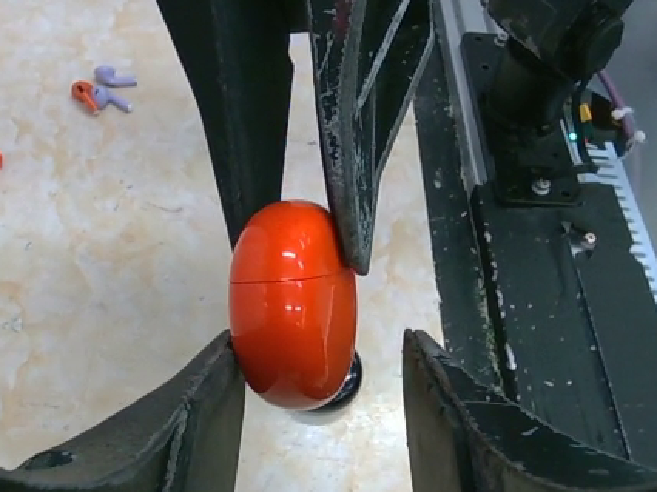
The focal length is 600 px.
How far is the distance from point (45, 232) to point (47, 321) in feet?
0.22

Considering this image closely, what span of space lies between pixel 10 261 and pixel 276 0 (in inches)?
11.52

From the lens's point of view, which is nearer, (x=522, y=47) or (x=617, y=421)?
(x=617, y=421)

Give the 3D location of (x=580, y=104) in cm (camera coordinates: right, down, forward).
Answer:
(21.9, -12.3, 53.0)

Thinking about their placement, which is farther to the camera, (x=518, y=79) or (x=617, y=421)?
(x=518, y=79)

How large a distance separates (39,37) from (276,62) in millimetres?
419

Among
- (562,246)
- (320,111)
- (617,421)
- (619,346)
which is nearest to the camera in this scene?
(320,111)

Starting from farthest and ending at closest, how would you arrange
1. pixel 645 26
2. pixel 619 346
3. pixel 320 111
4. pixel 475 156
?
pixel 645 26, pixel 475 156, pixel 619 346, pixel 320 111

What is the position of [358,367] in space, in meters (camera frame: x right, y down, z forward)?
(0.018, 0.072, 0.352)

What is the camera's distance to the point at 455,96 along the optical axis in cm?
53.0

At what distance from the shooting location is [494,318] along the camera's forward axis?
1.346 ft

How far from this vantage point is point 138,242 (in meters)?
0.40

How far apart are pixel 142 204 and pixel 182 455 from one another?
35.6 centimetres

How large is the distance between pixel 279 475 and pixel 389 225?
19.1 centimetres

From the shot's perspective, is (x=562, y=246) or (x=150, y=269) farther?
(x=562, y=246)

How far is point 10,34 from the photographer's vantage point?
499 mm

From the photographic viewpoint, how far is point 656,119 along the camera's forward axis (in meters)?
0.54

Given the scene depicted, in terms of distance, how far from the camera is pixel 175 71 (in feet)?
1.64

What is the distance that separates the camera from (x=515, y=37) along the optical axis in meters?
0.43

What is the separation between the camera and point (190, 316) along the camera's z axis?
374 millimetres

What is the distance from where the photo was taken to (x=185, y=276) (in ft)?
1.28

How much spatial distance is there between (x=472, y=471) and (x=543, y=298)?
36.0 cm

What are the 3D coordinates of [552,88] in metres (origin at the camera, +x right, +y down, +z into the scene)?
(0.167, -0.117, 0.455)
